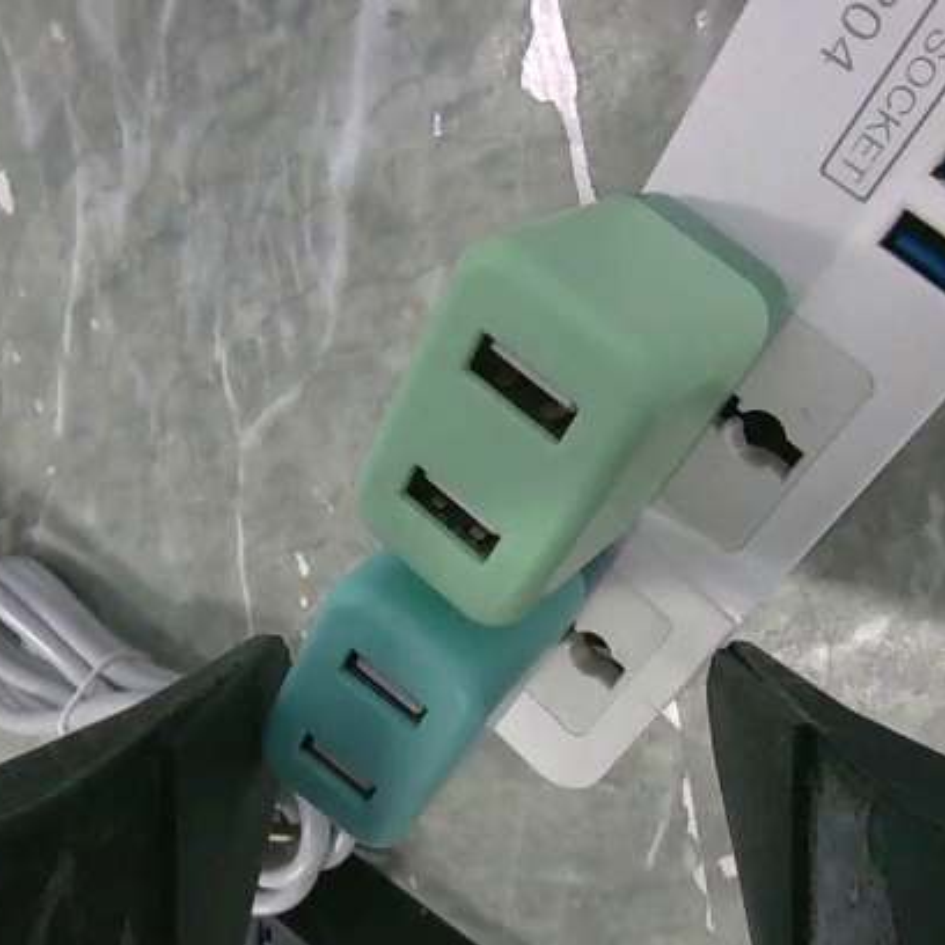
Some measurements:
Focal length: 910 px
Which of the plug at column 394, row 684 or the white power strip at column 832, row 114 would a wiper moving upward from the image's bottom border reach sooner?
the plug

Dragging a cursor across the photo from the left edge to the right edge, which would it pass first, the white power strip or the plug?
the plug

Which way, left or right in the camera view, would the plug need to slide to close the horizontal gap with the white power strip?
right

